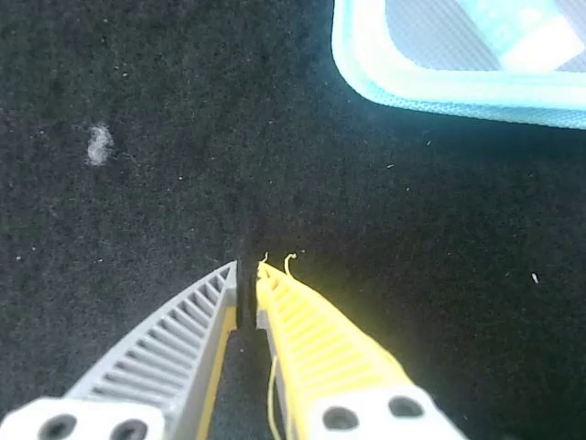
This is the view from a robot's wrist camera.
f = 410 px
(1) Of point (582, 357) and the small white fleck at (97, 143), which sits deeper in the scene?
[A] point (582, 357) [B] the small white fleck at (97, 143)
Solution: B
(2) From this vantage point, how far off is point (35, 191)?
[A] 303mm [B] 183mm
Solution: B
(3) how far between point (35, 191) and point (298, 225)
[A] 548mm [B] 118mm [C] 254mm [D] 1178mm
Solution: B
